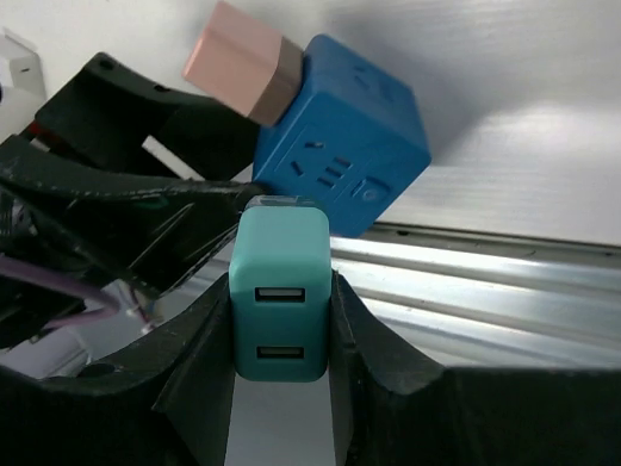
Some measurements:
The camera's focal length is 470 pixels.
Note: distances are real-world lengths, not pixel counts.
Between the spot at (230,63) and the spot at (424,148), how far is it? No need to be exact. approx. 8 cm
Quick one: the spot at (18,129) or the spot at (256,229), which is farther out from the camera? the spot at (18,129)
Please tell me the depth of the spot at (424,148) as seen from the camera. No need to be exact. approx. 19 cm
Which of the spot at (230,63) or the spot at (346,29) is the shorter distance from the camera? the spot at (230,63)
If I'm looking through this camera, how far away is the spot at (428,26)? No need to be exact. approx. 22 cm
